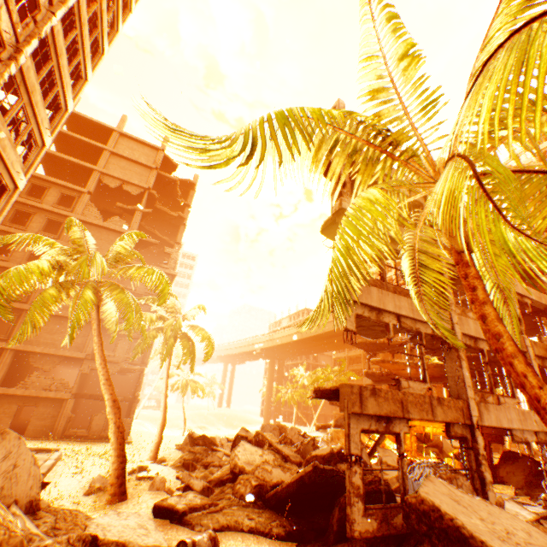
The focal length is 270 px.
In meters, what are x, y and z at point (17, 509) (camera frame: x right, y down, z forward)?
(-5.03, 4.64, 5.38)

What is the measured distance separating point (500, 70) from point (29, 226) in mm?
32972

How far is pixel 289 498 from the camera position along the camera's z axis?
27.0 feet

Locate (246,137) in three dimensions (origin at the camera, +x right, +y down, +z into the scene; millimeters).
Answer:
(-288, -1460, 2930)

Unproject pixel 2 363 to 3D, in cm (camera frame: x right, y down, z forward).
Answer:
(-2038, 679, 2061)

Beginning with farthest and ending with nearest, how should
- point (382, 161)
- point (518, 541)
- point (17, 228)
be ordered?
1. point (17, 228)
2. point (518, 541)
3. point (382, 161)

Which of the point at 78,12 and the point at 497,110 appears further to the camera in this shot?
the point at 78,12

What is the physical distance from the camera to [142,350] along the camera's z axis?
747 inches

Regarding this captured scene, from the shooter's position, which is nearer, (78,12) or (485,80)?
(485,80)

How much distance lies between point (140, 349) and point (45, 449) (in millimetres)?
6711

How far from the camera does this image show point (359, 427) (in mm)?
6805

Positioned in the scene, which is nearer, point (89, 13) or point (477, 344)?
point (477, 344)

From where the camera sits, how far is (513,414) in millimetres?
9750

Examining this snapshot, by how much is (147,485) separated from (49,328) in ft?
62.9

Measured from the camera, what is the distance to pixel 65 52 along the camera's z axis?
45.8 feet

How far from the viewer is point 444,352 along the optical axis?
9859 mm

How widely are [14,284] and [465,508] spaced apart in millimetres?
14409

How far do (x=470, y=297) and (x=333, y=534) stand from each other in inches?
289

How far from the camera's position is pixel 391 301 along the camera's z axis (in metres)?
8.88

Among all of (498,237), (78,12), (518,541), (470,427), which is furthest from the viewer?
(78,12)

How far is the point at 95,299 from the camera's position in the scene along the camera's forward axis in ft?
38.1

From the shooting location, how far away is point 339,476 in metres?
8.01

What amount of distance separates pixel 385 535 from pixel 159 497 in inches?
286
